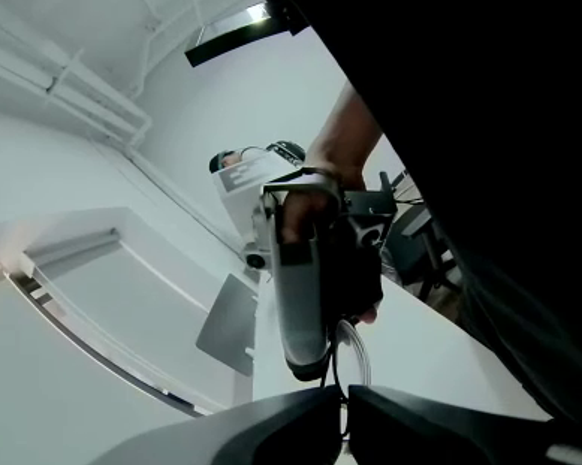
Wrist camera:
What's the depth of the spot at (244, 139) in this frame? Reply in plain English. The spot at (244, 139) has a depth from the camera of 2777 millimetres.
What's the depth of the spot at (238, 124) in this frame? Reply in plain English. The spot at (238, 124) has a depth from the camera of 2745 millimetres.
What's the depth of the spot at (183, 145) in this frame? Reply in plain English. The spot at (183, 145) has a depth from the camera of 2802 millimetres.
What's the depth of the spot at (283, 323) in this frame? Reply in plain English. The spot at (283, 323) has a depth from the camera of 125 millimetres.
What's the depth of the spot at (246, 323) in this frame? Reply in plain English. The spot at (246, 323) has a depth from the camera of 1194 millimetres.
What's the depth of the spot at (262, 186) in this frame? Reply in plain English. The spot at (262, 186) has a depth from the camera of 179 millimetres.
